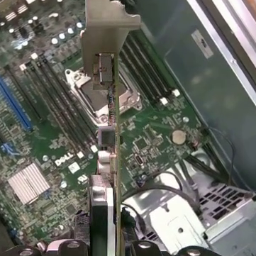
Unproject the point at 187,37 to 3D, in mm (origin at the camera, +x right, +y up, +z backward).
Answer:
(62, 96, -312)

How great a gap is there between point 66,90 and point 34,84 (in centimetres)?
4.5

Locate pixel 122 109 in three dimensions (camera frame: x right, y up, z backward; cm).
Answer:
(-0.8, 2.5, -39.2)

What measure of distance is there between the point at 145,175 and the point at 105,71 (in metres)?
0.27

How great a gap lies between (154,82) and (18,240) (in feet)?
0.95

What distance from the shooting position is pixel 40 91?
377 millimetres

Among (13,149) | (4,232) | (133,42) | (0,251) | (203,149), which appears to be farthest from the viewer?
(203,149)

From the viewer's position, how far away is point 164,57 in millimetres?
399

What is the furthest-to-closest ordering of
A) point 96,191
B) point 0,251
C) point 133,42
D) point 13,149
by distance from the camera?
point 133,42
point 13,149
point 0,251
point 96,191

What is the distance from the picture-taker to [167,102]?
1.279 ft

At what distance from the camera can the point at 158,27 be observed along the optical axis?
1.193 feet

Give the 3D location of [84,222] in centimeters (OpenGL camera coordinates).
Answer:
(-2.2, -4.8, -13.8)

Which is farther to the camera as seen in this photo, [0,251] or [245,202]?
[245,202]

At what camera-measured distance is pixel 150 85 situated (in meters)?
0.40

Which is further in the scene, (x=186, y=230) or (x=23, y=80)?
(x=23, y=80)

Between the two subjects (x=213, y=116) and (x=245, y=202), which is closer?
(x=245, y=202)

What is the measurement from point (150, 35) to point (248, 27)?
0.17 m

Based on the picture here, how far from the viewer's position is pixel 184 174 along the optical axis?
0.42m

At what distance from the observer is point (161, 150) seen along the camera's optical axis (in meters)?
0.40

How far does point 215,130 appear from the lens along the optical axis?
395 millimetres

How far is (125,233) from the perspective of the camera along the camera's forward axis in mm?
129

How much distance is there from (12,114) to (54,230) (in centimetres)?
17.2

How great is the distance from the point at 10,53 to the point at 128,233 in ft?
1.09
